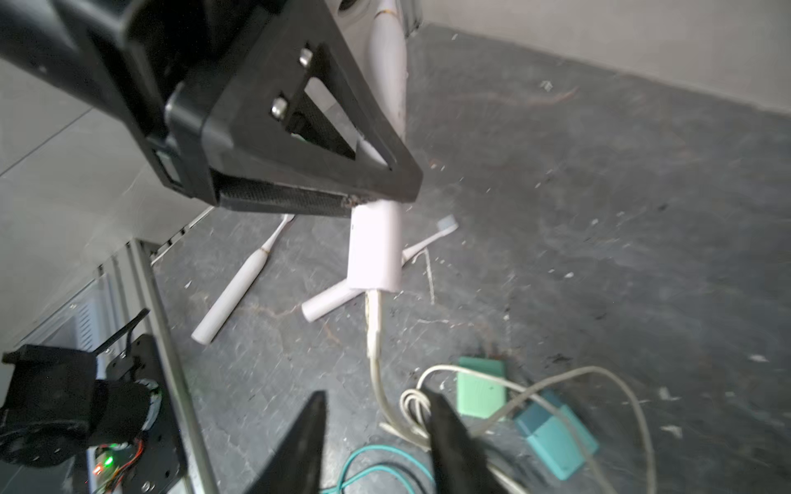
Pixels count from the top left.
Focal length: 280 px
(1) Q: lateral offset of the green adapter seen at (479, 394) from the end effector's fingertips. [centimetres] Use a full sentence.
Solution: The left/right gap between the gripper fingers and the green adapter seen at (479, 394) measures 8.4 cm to the right.
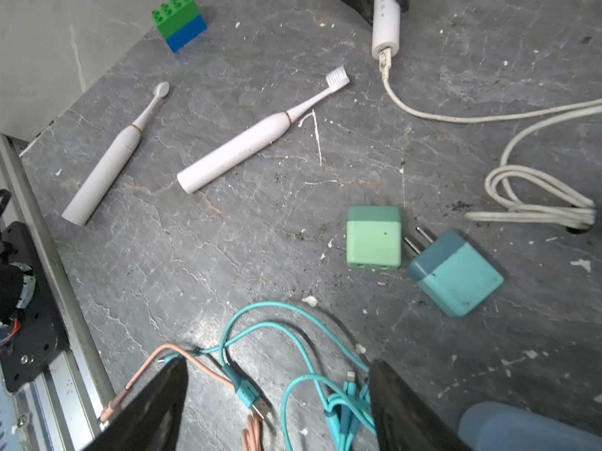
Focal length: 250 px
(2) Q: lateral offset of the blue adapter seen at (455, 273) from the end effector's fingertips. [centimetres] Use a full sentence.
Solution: The left/right gap between the gripper fingers and the blue adapter seen at (455, 273) measures 12.1 cm to the right.
